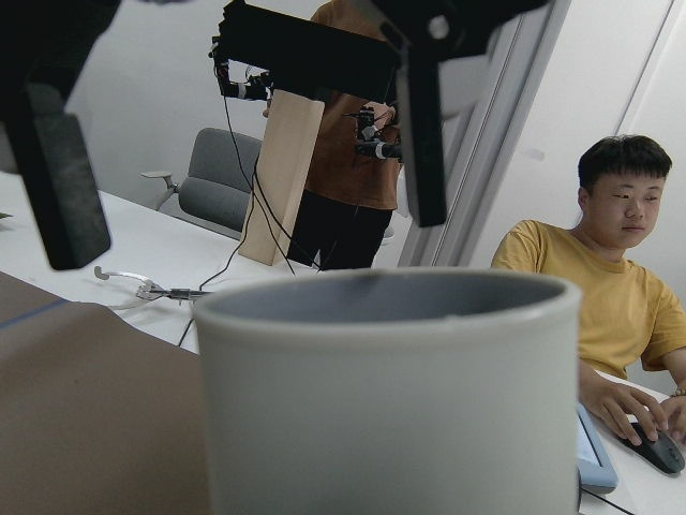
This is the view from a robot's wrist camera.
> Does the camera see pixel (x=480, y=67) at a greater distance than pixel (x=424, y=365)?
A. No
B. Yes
B. Yes
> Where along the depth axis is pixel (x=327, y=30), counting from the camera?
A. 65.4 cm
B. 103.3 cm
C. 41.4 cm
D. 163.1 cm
B. 103.3 cm
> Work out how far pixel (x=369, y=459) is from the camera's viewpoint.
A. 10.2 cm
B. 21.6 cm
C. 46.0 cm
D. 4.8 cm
A. 10.2 cm
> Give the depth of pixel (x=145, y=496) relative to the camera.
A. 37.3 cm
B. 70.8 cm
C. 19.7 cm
A. 37.3 cm
